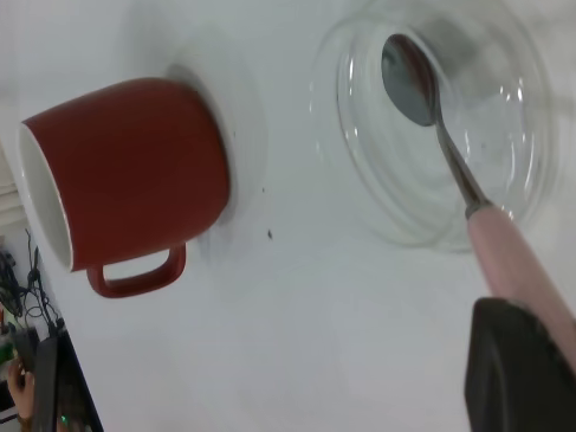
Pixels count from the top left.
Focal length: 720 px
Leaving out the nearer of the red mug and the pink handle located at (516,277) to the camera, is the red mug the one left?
yes
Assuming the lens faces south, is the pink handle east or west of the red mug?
west
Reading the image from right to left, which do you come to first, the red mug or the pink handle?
the pink handle
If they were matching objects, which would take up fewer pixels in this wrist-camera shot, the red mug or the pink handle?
the red mug
